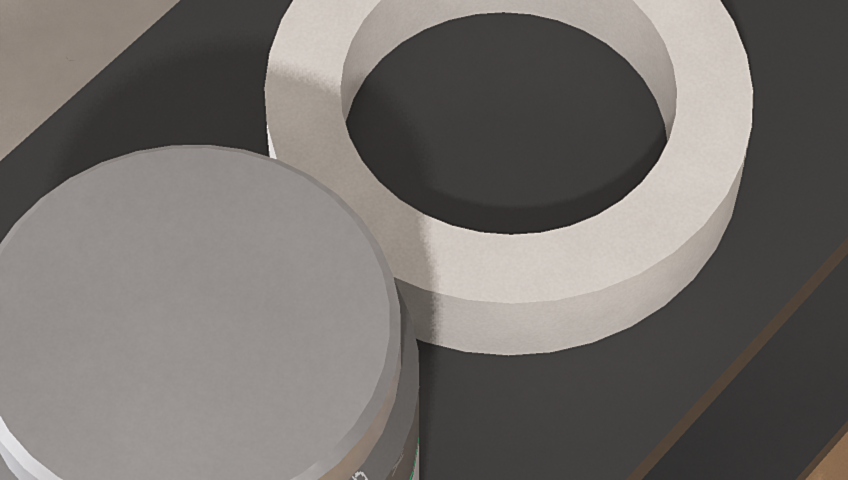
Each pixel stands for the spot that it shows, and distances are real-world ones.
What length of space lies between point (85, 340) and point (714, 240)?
0.173 metres

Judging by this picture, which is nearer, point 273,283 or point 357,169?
point 273,283

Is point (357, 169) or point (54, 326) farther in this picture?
point (357, 169)

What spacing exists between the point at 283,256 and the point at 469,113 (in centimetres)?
14.0

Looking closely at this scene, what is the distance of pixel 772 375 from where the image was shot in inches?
29.89

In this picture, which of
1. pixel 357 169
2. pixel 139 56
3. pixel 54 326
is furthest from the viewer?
pixel 139 56

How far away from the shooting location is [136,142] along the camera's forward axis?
62.2 cm

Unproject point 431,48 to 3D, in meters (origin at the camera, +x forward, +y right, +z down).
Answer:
(0.636, 0.002, -0.046)

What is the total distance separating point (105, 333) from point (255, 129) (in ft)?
0.473

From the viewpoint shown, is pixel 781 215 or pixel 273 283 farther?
pixel 781 215

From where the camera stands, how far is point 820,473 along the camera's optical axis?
1084mm

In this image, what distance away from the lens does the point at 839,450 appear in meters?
1.089

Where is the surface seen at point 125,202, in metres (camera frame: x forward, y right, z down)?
(0.502, -0.056, -0.007)

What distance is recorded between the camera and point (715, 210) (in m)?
0.586

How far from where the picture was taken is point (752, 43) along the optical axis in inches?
25.07

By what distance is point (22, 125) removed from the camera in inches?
89.75

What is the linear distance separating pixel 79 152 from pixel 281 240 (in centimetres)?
13.6

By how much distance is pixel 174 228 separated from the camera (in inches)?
19.64

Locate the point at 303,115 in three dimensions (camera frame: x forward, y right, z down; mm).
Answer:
(598, -27, -28)

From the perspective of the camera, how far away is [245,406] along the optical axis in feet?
1.576

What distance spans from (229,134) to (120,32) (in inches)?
67.96

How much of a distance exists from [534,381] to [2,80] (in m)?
1.763

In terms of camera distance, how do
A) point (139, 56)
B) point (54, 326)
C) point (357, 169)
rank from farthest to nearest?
point (139, 56) > point (357, 169) > point (54, 326)
